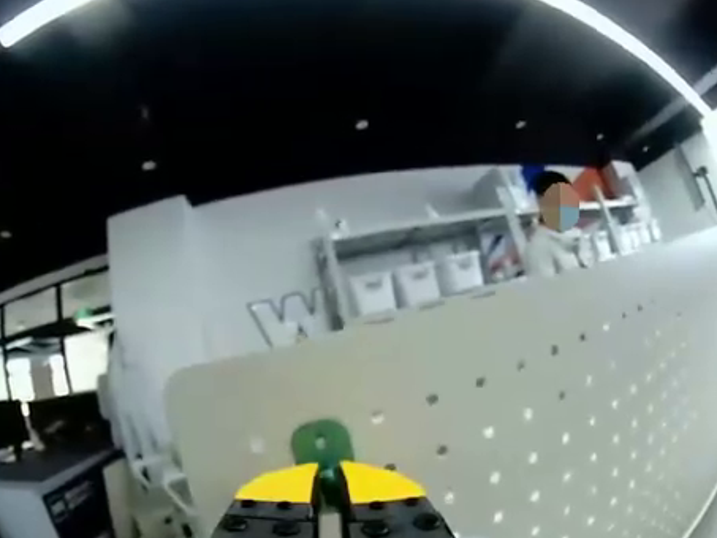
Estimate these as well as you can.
Let me know how far beyond the spot at x=443, y=265 the spot at x=344, y=263 sits along the viewing direction. Answer in a sentence. Answer: Relative to the camera, the spot at x=344, y=263 is deeper than the spot at x=443, y=265 by 0.50m.
Is the spot at x=57, y=359 more in the foreground than the spot at x=138, y=492? (Y/N) Answer: N.
Depth of the spot at x=165, y=253 from the viewer? Tell me briefly. Answer: The depth of the spot at x=165, y=253 is 2.27m.
How far does the camera sit from the spot at x=415, y=26? Answer in a sentence. Answer: As far as I can tell, the spot at x=415, y=26 is 1.68m from the camera.
What depth would a depth sensor at the camera report for the spot at x=181, y=348? Tell me briefly. Answer: The spot at x=181, y=348 appears at a camera distance of 2.08m.
How much is the distance from the spot at x=443, y=265 to the spot at x=181, y=348? Tell me briefly. Answer: The spot at x=443, y=265 and the spot at x=181, y=348 are 1.90m apart.
